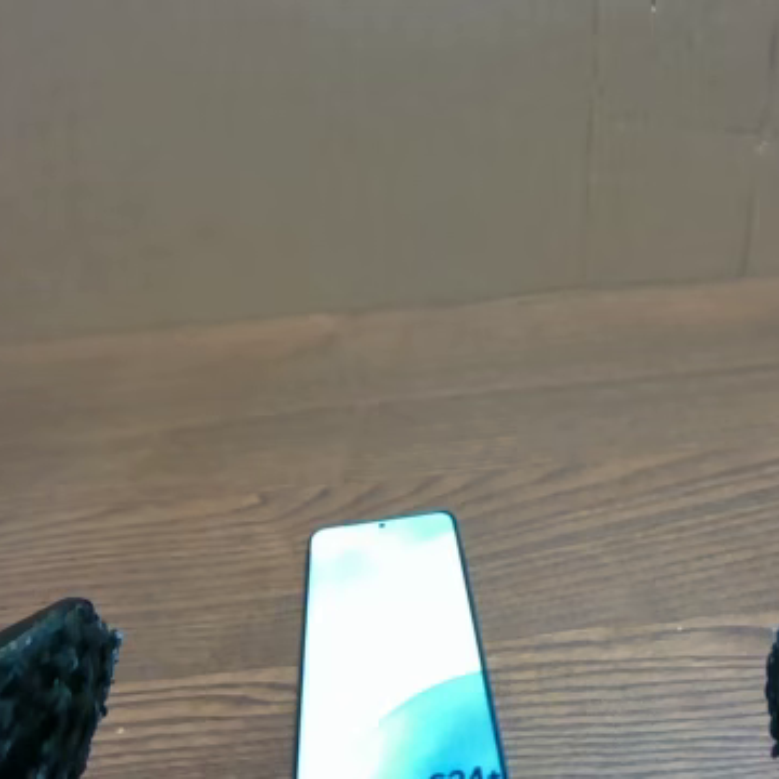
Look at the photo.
If the gripper were to line up with the smartphone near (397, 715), would it shift left or right? left
